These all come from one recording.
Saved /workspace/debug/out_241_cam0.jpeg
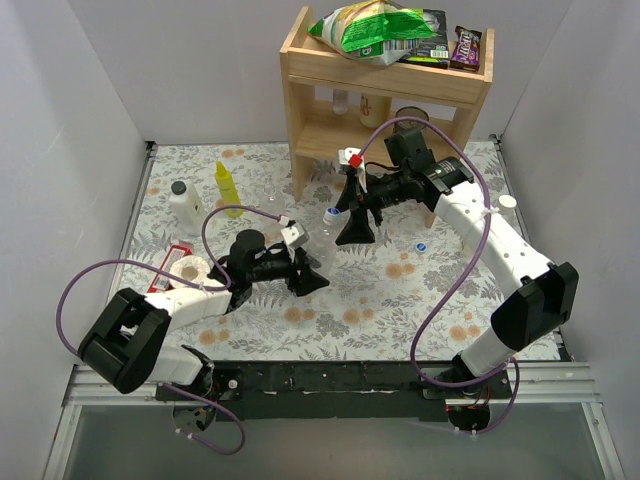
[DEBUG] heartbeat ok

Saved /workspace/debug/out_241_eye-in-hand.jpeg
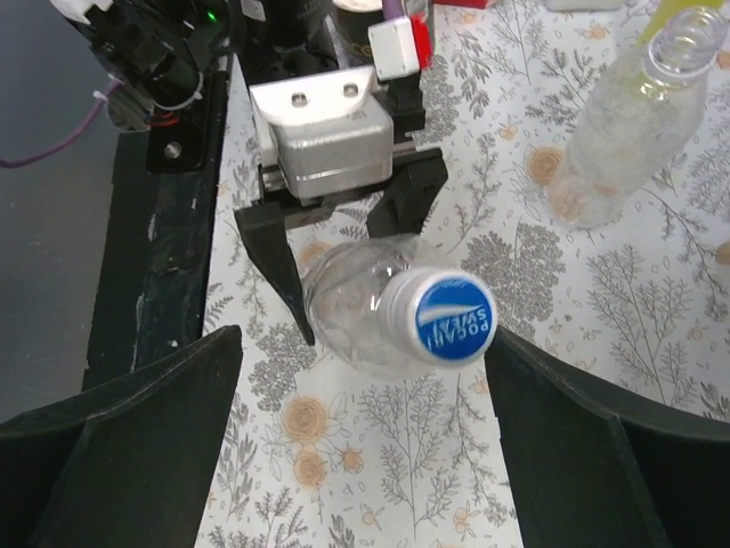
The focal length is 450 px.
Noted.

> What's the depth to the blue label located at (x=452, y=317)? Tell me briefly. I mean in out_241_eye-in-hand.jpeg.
Close to 131 mm.
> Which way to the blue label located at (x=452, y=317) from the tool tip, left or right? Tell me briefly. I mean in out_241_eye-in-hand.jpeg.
Looks like right.
